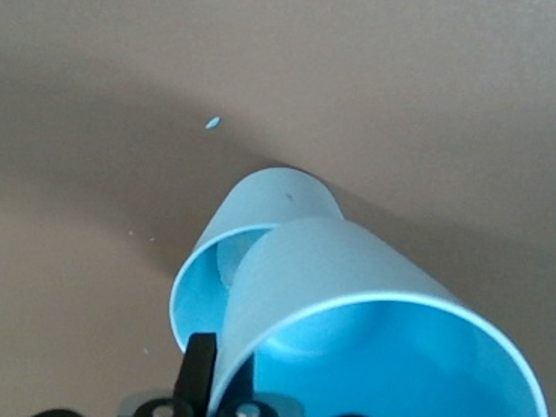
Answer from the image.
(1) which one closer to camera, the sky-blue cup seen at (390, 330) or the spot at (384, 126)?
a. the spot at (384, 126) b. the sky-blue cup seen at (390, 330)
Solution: b
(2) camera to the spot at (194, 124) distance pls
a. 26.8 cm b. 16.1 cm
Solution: a
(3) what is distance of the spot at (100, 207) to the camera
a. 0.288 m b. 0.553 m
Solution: a
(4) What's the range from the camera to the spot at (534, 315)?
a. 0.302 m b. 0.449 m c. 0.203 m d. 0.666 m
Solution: a
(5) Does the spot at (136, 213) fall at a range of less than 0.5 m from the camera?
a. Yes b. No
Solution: a
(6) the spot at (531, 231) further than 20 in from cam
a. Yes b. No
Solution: b
